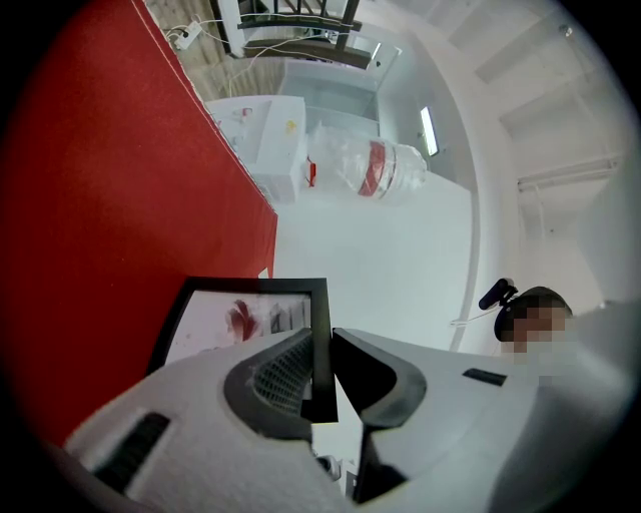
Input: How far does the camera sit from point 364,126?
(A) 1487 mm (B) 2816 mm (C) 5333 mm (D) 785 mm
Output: (B) 2816 mm
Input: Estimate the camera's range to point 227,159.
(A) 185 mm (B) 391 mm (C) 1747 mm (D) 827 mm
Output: (A) 185 mm
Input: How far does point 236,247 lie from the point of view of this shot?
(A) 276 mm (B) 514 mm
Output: (A) 276 mm
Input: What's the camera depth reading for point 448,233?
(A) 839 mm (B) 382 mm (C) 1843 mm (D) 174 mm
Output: (A) 839 mm
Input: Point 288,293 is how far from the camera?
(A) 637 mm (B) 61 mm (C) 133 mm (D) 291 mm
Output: (C) 133 mm
